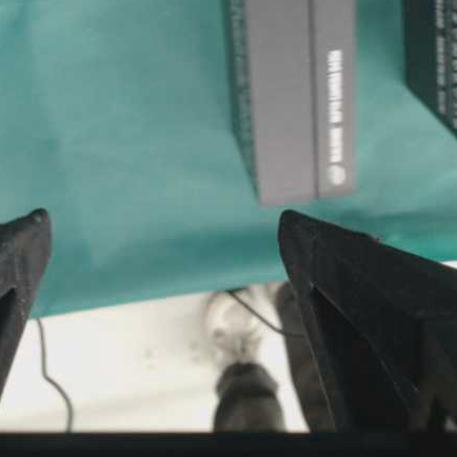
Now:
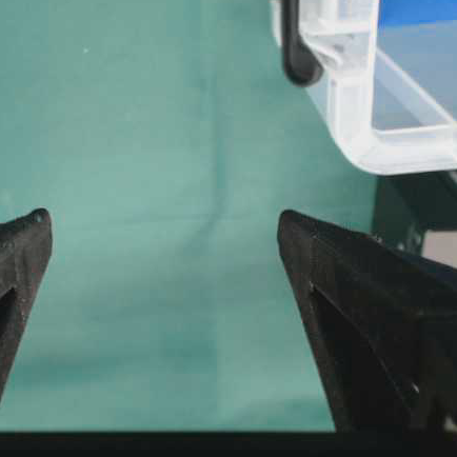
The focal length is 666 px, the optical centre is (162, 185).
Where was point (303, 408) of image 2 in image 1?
[186, 240]
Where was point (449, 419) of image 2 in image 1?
on the gripper
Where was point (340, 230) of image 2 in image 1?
on the gripper
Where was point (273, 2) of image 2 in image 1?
out of view
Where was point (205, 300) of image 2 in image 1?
[44, 111]
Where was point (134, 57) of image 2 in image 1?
out of view
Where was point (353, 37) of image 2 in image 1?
out of view
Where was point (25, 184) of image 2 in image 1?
out of view
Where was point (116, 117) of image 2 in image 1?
out of view
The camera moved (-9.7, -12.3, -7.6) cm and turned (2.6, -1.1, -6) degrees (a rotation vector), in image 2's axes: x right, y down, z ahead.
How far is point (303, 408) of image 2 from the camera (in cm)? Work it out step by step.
Match in image 1: (186, 240)
Lens distortion: small
Corrected for the turn = (186, 240) rotated by (-2.6, 1.1, 6) degrees = (191, 273)
Shift in y = 273 − 408 = -135 px
Pixels from centre = 273 − 185 = 88 px
Depth = (focal length × move down − pixels from centre × move ahead) ÷ shift = (666 × (-12.3) − 88 × (-7.6)) ÷ (-135) = (-8191.8 − (-668.8)) ÷ (-135) = -7523 ÷ (-135) = 55.7 cm
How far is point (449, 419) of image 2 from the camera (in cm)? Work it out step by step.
Match in image 1: it moves with the camera, so can't triangulate
Depth by eye ≈ 8.5 cm
